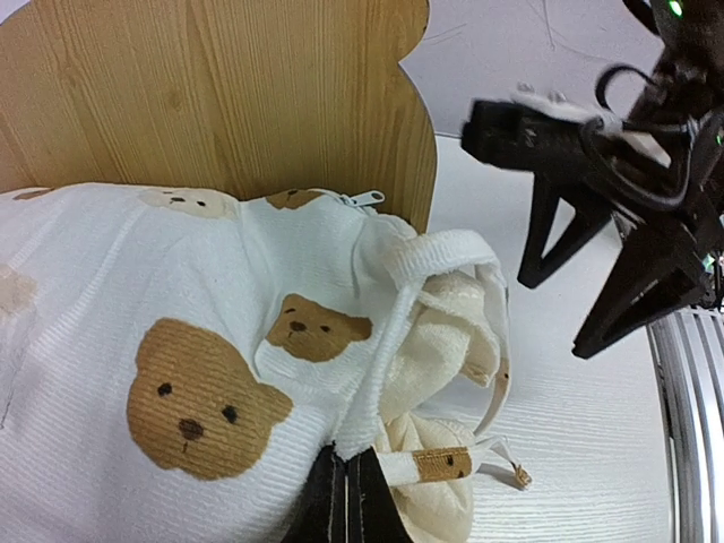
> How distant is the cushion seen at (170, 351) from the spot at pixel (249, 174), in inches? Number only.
5.8
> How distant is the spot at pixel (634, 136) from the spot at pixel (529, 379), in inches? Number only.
7.6
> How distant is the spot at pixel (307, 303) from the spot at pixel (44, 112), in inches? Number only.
8.6
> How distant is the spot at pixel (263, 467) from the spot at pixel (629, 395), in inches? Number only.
12.3
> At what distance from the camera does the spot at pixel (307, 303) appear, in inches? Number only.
4.7
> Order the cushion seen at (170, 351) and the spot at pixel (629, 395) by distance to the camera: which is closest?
cushion seen at (170, 351)
